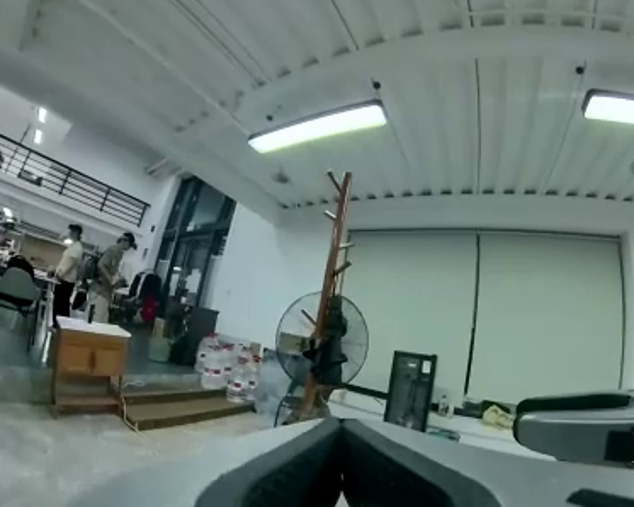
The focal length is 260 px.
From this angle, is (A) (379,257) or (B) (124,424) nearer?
(B) (124,424)

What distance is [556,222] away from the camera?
2211mm

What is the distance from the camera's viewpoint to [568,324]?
1.997 meters

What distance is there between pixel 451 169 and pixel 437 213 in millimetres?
646

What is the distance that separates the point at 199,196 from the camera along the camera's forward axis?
6747 mm

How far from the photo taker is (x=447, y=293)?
284.2 centimetres

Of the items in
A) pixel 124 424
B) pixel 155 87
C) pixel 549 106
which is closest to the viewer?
pixel 549 106

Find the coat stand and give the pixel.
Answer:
(337,261)

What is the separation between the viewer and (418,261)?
10.407 feet

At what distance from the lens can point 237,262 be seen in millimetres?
4604

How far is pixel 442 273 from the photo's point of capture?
2963 mm

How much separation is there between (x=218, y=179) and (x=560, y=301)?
4.412 m

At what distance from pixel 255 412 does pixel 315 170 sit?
3058mm

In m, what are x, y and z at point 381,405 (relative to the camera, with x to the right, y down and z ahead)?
(0.760, 1.816, 2.663)

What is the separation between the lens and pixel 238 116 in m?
2.315

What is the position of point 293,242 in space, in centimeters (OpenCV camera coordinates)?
(-37.7, -17.8, 407.6)

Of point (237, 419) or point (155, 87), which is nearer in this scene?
point (155, 87)

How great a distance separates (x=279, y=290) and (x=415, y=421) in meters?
2.668
